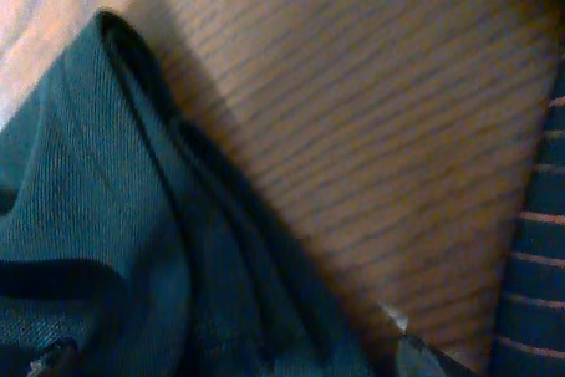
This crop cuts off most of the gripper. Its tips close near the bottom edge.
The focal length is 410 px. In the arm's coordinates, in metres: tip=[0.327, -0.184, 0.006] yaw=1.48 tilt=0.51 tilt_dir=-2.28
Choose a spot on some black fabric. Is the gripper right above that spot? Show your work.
Black fabric: at (105, 242)
Spot straight below the gripper: (248, 354)
Offset right in the image ≈ -0.042 m
Offset up in the image ≈ 0.026 m
Image right, in the arm's axes = (cos(yaw), sin(yaw)) = (cos(1.48), sin(1.48)) = (0.091, 0.996)
Image up, in the arm's axes = (-sin(yaw), cos(yaw)) = (-0.996, 0.091)
Move = offset right × image right + offset up × image up = -0.042 × (0.091, 0.996) + 0.026 × (-0.996, 0.091) = (-0.030, -0.039) m
Goal = tip + move = (0.327, -0.184) + (-0.030, -0.039) = (0.297, -0.223) m
Distance to move = √((-0.030)² + (-0.039)²) = 0.049 m
Lined up (within 0.02 m)? 0.049 ≥ 0.02, so no
